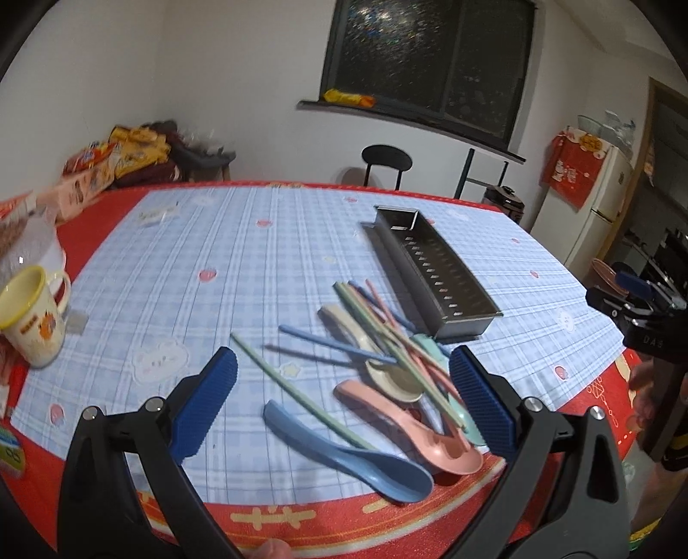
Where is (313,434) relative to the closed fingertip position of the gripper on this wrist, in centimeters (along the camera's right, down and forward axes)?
(-2.2, 8.3, 4.1)

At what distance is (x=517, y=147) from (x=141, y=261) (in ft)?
6.964

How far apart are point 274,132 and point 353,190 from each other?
2.583 feet

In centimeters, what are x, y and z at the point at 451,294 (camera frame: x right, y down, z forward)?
(15.8, 2.7, 36.7)

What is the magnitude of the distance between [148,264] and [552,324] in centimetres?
65.4

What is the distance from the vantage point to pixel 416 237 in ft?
1.612

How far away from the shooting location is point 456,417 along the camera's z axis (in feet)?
0.627

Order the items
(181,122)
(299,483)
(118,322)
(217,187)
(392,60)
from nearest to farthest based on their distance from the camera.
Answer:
(299,483) < (118,322) < (217,187) < (181,122) < (392,60)

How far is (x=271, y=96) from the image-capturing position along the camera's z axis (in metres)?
1.021

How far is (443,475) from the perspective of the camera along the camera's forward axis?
0.541 ft

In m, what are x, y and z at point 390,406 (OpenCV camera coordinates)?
(0.039, 0.109, 0.200)

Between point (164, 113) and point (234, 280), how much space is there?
123.9 centimetres

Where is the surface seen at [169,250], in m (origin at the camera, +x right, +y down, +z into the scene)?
(-0.268, -0.039, 0.342)

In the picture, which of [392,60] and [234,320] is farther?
[392,60]

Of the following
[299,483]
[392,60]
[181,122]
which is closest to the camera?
[299,483]

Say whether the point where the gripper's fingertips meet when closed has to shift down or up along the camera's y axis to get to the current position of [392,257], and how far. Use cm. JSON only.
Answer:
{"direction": "up", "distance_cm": 6.4}

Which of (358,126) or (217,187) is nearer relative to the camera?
(217,187)

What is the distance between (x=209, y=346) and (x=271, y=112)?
4.005ft

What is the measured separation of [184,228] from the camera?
397 millimetres

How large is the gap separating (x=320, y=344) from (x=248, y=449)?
0.386ft

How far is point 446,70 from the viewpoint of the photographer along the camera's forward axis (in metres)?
1.150

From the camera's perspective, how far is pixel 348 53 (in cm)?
102.0

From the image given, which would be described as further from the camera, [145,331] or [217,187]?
[217,187]

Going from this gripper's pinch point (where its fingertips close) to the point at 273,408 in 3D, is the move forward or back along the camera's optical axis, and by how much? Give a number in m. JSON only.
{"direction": "forward", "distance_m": 0.058}

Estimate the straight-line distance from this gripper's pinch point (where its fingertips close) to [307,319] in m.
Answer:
0.164

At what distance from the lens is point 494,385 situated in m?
0.073

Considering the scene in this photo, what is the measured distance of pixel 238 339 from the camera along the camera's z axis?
0.250 metres
